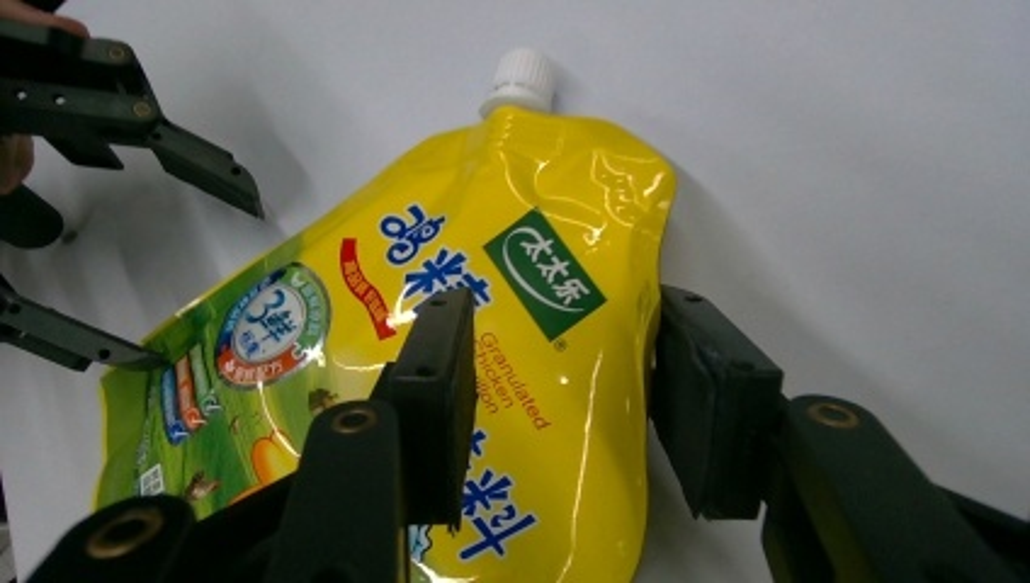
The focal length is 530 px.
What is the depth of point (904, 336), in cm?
12.1
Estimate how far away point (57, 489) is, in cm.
21.3
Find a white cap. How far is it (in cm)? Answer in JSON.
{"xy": [523, 78], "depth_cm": 16.0}
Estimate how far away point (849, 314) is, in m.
0.127
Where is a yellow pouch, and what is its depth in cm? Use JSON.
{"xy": [516, 212], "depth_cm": 15.1}
